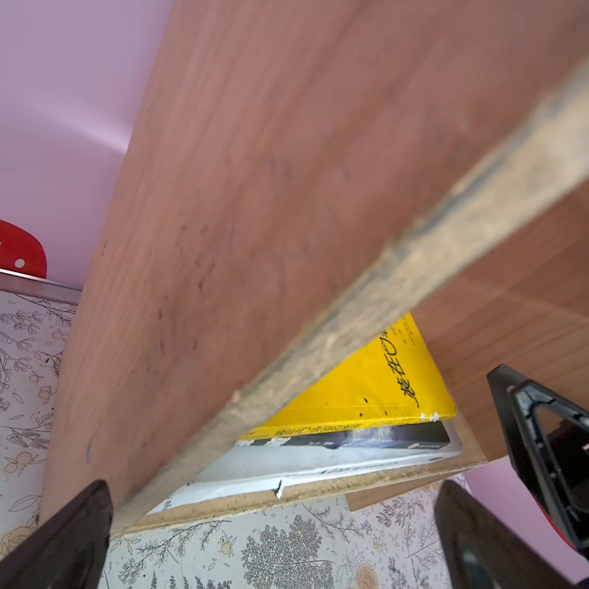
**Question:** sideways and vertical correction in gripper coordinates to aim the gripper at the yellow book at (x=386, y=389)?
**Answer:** The gripper should go 2.7 inches to the right and 1.7 inches down.

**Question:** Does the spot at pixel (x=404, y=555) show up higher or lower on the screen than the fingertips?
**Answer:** In the picture, the spot at pixel (x=404, y=555) appears lower than the fingertips.

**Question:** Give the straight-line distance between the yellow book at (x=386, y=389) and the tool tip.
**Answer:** Estimated at 5.0 inches.

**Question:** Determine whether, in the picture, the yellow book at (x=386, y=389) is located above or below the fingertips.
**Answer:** In the picture, the yellow book at (x=386, y=389) is above the fingertips.

